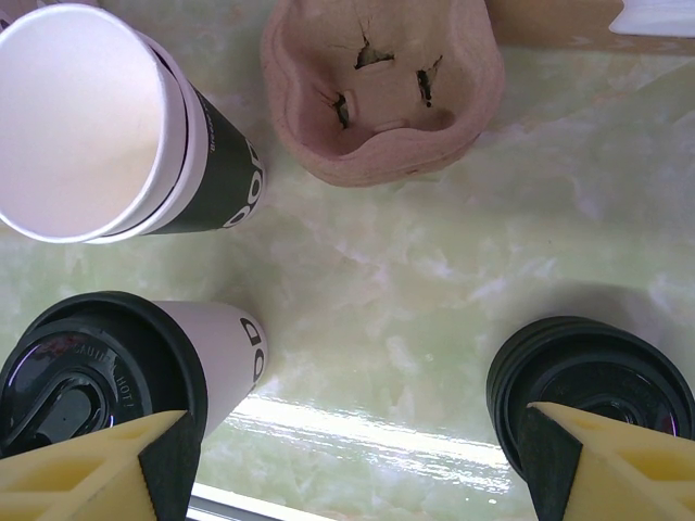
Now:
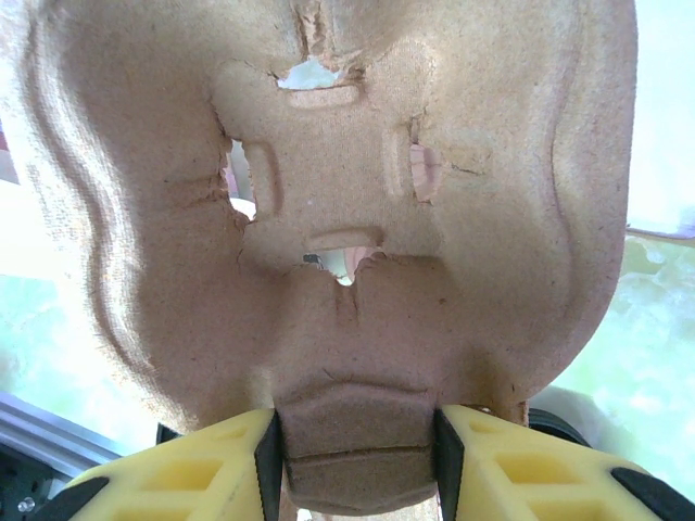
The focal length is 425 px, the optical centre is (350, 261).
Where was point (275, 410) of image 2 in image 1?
moved
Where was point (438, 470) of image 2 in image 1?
on the gripper
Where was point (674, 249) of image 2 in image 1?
out of view
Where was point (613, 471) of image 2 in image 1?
on the gripper
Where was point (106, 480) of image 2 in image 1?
on the gripper
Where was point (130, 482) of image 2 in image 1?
on the gripper
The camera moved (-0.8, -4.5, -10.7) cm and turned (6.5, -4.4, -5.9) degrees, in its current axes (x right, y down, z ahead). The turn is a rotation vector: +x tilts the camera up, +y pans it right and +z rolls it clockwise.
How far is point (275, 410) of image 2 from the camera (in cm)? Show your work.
Same point in image 1: it moved, so can't triangulate
Depth by eye ≈ 8.7 cm
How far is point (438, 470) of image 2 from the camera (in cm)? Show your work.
Same point in image 1: it moves with the camera, so can't triangulate
Depth by eye ≈ 8.9 cm
